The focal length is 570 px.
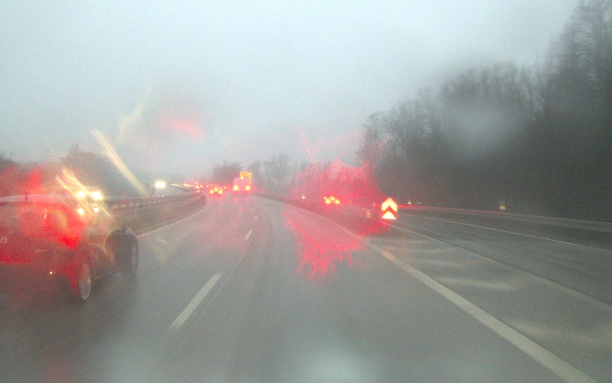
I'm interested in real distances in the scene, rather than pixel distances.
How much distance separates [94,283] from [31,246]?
209 centimetres

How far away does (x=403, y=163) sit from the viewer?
21007 millimetres

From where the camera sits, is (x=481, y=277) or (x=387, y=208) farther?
(x=387, y=208)

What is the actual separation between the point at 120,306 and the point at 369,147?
47.2 ft

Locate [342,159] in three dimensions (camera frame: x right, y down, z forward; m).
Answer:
(1.34, -1.12, 21.23)

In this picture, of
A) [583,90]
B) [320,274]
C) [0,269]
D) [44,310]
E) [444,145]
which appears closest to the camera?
[0,269]

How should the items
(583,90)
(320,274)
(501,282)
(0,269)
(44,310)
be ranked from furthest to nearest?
(583,90)
(320,274)
(501,282)
(44,310)
(0,269)

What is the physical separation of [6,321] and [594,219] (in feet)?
89.8

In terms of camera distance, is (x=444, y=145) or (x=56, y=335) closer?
(x=56, y=335)

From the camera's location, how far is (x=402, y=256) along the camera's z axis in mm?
20911

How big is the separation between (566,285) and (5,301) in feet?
26.5

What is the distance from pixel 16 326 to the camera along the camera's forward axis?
6.00 m

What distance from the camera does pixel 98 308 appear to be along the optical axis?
24.1 feet

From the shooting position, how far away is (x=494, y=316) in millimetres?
6912

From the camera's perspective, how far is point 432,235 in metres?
20.8

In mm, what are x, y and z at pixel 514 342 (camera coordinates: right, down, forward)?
(2180, 1498, 5949)

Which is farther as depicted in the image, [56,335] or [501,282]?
[501,282]

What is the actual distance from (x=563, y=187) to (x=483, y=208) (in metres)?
6.33

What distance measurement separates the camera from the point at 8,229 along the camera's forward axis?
622cm

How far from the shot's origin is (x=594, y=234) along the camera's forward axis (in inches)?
1054

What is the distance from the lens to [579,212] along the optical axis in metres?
28.5

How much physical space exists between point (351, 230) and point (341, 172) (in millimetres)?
2099

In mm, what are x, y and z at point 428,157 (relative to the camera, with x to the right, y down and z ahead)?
(4482, -1178, 20873)
